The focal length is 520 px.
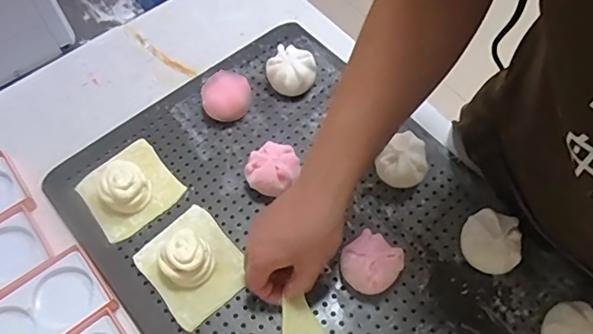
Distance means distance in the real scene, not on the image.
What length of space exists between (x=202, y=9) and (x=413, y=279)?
1.615ft

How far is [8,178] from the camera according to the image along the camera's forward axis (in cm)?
61.4

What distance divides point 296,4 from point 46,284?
0.504m

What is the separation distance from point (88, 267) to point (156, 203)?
10.1 centimetres

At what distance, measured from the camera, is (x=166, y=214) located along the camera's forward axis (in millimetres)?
601

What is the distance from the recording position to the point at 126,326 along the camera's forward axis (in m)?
0.532

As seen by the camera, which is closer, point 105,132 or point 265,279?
point 265,279

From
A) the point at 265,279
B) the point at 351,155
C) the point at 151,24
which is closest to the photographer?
the point at 351,155

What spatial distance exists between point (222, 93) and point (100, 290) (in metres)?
0.269

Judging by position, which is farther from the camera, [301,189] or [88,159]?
[88,159]

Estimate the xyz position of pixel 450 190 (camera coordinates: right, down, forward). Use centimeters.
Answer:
(18.0, 2.7, 60.4)

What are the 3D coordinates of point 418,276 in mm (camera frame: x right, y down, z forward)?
(131, 117, 555)

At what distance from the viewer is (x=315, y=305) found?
54.6 cm

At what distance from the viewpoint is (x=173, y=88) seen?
0.696 metres

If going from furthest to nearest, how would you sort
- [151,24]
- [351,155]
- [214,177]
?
[151,24] > [214,177] > [351,155]

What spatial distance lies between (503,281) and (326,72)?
33.8cm

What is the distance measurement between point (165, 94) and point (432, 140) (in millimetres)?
353

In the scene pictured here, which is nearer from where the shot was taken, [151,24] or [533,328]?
[533,328]

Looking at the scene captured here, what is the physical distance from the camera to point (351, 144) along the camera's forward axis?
1.465 feet

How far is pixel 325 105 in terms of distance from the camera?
0.669 m

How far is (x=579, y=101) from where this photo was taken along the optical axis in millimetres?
320

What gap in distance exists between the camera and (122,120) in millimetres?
669

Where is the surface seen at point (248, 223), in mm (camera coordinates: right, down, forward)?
(-56, 64, 594)
